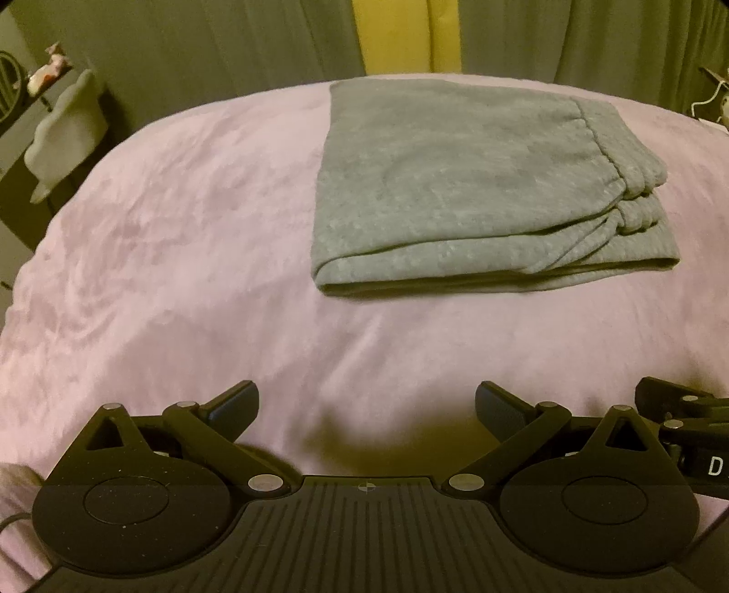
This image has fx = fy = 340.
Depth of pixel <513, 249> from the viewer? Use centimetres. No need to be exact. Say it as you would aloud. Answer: Twenty-two centimetres.
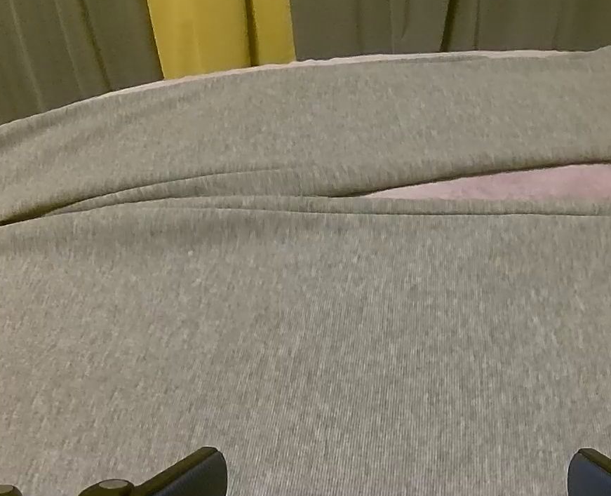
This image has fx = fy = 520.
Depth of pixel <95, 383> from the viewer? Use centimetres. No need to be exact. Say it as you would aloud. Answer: Twenty-three centimetres.
